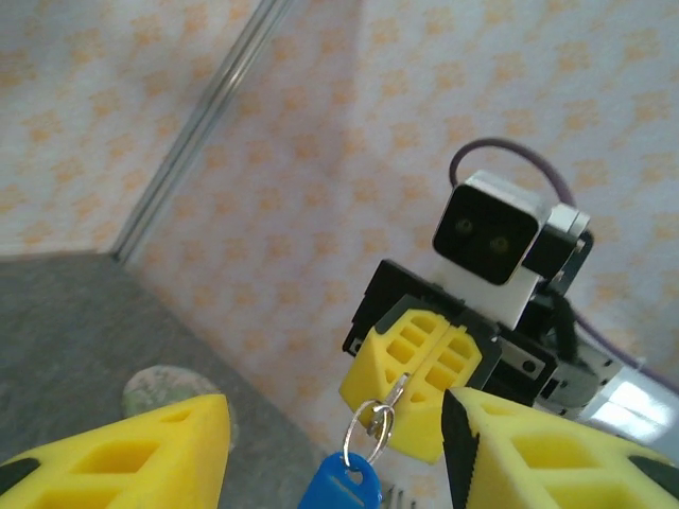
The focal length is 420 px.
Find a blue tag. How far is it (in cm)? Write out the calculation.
Location: (333, 490)
Opposite edges: (312, 480), (378, 480)
Span in the image = 378 - 312 = 66 px
True span ≈ 2.0 cm
Distance = focal length × true span / span in the image = 420 × 2.0 / 66 = 12.7 cm
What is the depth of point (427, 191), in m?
0.743
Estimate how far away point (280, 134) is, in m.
0.800
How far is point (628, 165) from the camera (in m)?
0.658
